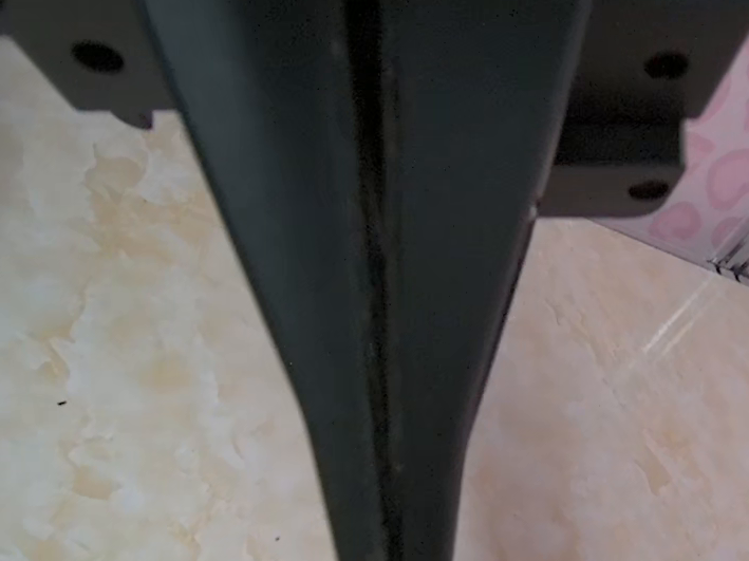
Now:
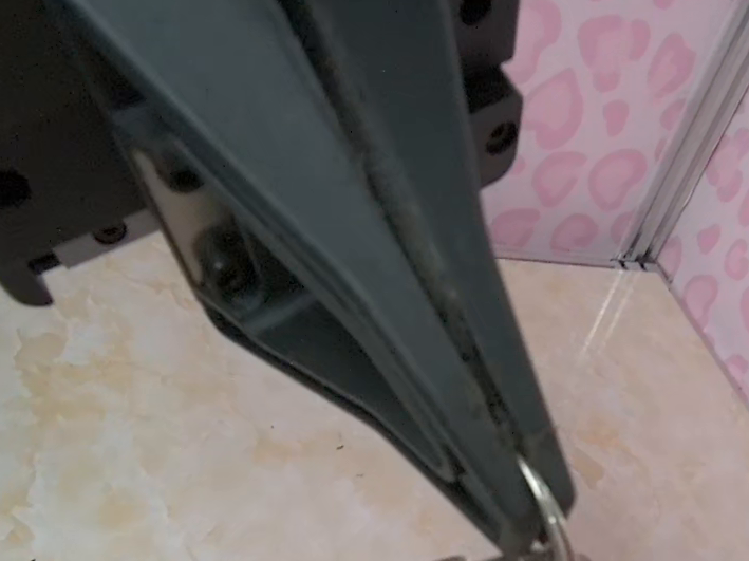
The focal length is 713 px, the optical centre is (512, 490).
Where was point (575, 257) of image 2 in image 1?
[672, 247]
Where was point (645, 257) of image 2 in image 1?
[742, 268]
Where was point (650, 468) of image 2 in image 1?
[714, 488]
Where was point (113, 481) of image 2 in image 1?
[166, 340]
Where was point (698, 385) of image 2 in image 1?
out of view
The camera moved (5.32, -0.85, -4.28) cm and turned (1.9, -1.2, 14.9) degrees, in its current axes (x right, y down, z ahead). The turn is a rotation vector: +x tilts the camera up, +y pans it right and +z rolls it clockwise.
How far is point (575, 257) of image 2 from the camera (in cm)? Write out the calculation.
Match in image 1: (672, 247)
Lens distortion: small, but non-square pixels can throw off triangulation
Depth ≈ 86.9 cm
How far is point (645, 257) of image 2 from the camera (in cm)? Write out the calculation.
Match in image 1: (742, 268)
Lens distortion: small, but non-square pixels can throw off triangulation
Depth ≈ 87.4 cm
